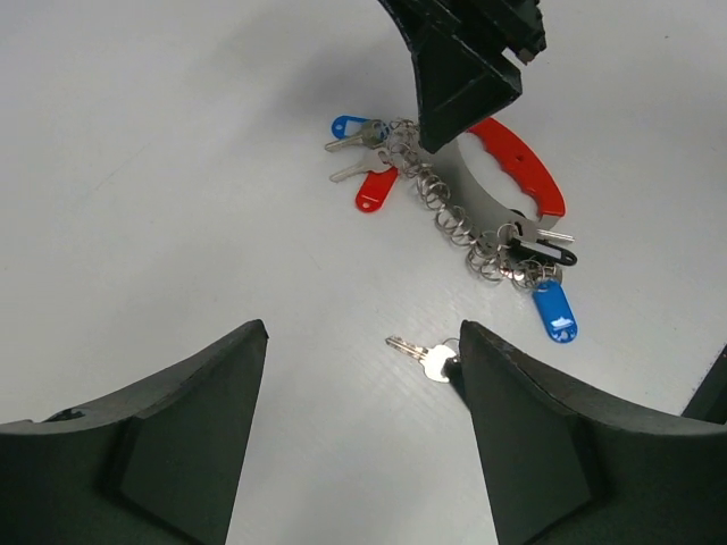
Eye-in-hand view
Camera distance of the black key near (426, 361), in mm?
roughly 317 mm
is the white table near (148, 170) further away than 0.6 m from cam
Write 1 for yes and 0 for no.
0
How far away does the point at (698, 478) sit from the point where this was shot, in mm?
roughly 48 mm
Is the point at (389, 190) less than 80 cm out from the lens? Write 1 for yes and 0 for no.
1
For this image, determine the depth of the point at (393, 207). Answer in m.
roughly 0.353 m
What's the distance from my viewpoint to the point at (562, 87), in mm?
roughly 390 mm
